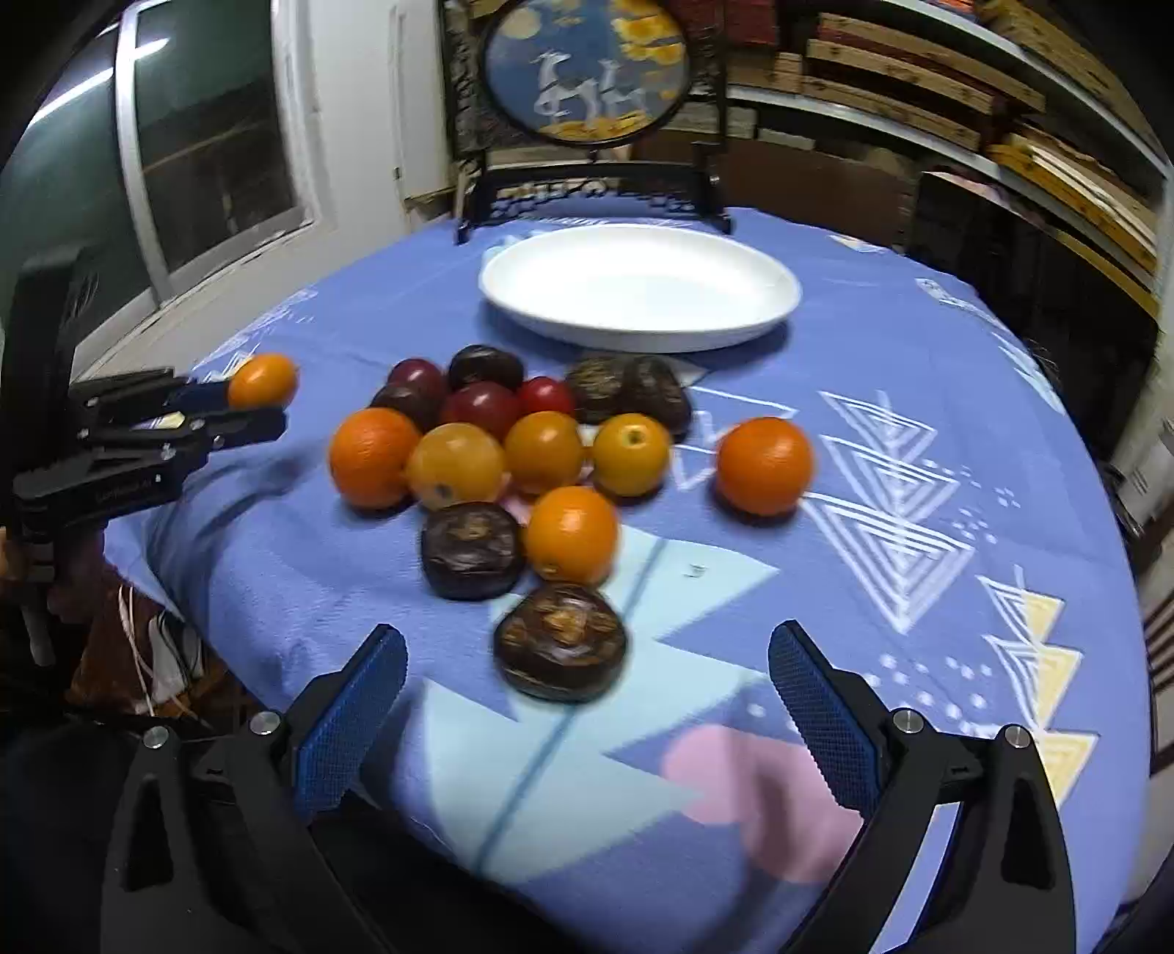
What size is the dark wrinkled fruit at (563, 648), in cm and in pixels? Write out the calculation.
Physical size ≈ 3.7 cm
Edges: (521, 602), (603, 692)
Size in the image = √((603 − 521)² + (692 − 602)²) = 122 px
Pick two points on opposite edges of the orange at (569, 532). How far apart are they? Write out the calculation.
Physical size ≈ 3.2 cm
Edges: (527, 526), (617, 540)
Size in the image = √((617 − 527)² + (540 − 526)²) = 91 px
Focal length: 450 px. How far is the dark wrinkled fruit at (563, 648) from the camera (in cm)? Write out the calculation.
Distance = focal length × physical size / size in the image = 450 × 3.7 / 122 = 13.6 cm
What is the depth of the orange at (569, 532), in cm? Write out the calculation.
Distance = focal length × physical size / size in the image = 450 × 3.2 / 91 = 15.8 cm
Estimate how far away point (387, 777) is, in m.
0.104
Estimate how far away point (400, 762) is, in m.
0.108
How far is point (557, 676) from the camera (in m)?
0.122
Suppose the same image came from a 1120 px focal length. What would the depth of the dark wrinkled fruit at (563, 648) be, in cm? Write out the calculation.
Distance = focal length × physical size / size in the image = 1120 × 3.7 / 122 = 34.0 cm
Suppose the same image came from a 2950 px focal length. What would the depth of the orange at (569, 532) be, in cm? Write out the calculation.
Distance = focal length × physical size / size in the image = 2950 × 3.2 / 91 = 103.7 cm
